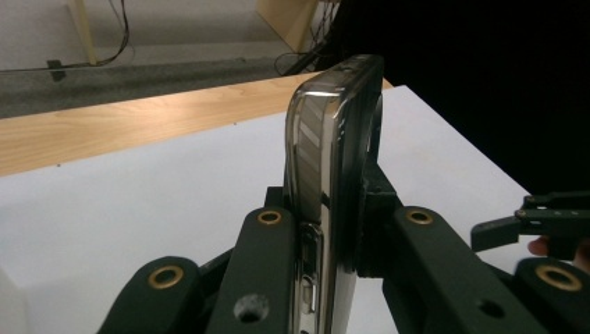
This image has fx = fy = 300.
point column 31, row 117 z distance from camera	35.3 cm.
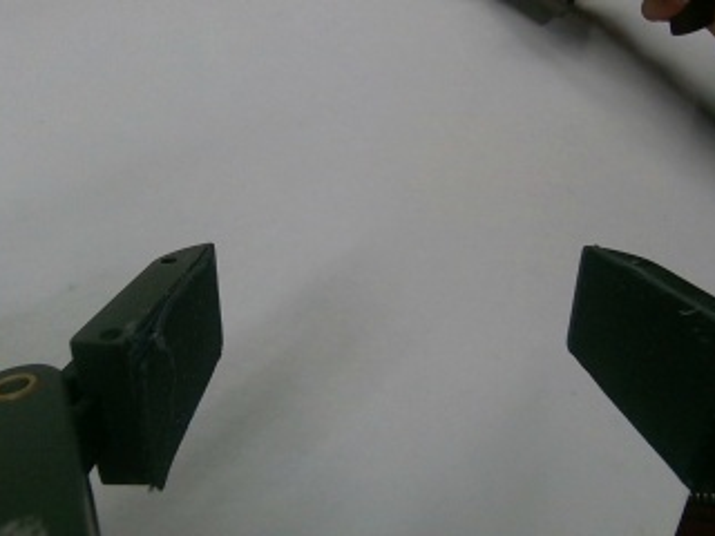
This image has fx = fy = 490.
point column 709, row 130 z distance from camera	32.4 cm.
